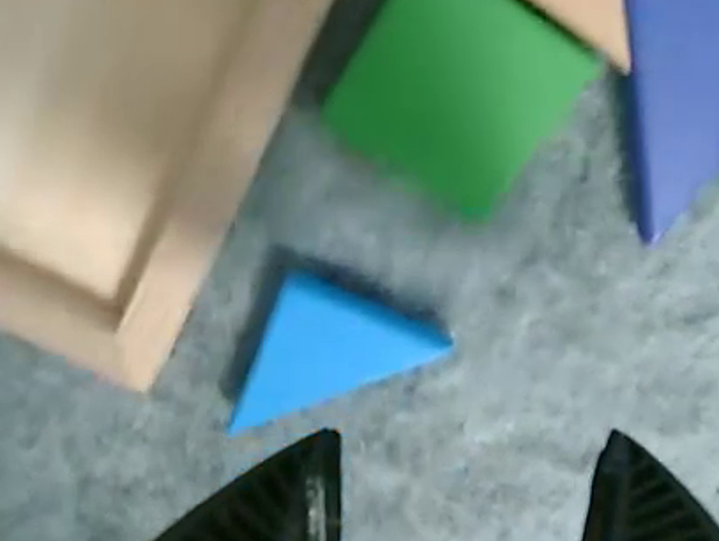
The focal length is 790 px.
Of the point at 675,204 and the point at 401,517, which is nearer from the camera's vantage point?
the point at 675,204

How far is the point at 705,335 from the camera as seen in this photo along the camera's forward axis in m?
0.157

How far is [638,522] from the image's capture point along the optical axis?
3.89 inches

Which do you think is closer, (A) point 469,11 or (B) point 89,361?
(A) point 469,11

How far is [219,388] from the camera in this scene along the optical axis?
6.54 inches

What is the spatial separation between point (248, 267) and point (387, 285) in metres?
0.028

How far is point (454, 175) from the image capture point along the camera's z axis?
0.142 m

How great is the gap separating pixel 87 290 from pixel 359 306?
2.10 inches

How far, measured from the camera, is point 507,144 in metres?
0.140

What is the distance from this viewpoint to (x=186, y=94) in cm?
14.8

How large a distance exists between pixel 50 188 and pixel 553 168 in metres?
0.095

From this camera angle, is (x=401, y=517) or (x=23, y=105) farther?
(x=401, y=517)

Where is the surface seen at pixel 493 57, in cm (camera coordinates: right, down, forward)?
(2.3, -3.6, 13.6)

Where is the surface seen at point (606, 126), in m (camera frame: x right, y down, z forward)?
(0.046, -0.027, 0.147)

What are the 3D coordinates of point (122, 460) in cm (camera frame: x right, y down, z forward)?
(-5.0, 4.1, 17.2)

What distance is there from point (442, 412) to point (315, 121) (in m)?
0.065

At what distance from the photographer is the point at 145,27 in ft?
0.476

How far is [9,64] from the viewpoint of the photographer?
0.488 ft

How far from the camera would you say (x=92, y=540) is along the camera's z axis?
0.177 meters

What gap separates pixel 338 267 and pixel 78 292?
0.050 metres

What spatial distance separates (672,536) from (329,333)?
7.5 centimetres
